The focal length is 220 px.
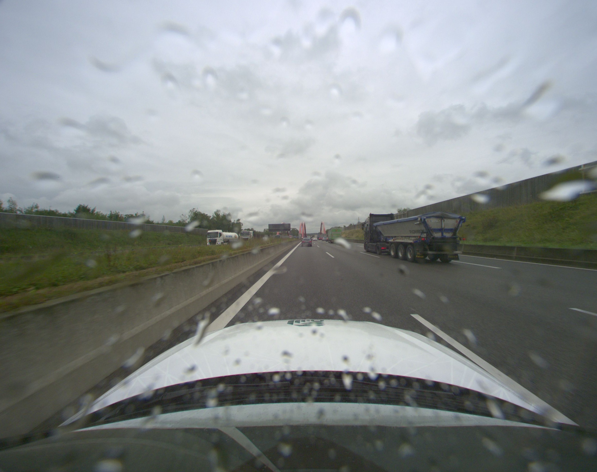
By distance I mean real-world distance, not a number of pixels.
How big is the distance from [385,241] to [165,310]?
60.1ft

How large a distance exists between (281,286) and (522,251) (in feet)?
55.4

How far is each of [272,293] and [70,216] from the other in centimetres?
4137

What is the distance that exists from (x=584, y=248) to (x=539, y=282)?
26.6 ft

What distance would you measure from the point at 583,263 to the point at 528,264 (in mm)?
2001

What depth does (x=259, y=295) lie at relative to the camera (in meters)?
5.93

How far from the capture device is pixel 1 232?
73.1 ft

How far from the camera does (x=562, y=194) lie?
19927 mm

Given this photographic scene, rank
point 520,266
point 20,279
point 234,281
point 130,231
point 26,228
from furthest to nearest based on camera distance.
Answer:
1. point 130,231
2. point 26,228
3. point 520,266
4. point 234,281
5. point 20,279

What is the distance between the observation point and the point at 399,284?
23.5ft

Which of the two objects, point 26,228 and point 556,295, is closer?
point 556,295

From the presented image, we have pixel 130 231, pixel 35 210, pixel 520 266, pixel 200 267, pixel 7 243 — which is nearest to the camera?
pixel 200 267

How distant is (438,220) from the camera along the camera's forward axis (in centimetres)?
1154

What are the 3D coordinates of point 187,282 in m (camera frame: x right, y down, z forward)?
(-2.31, 0.94, 4.47)

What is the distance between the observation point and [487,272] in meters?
9.54

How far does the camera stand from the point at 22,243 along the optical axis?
22239 mm

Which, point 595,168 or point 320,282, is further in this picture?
point 595,168

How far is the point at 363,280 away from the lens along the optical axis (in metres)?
7.89

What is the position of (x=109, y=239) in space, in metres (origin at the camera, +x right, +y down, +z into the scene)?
(-28.00, 0.64, 32.40)

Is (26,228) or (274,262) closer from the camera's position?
(274,262)

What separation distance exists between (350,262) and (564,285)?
8480mm

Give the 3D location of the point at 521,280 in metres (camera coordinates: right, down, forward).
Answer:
(7.69, 1.58, 7.85)

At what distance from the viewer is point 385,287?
6638 mm
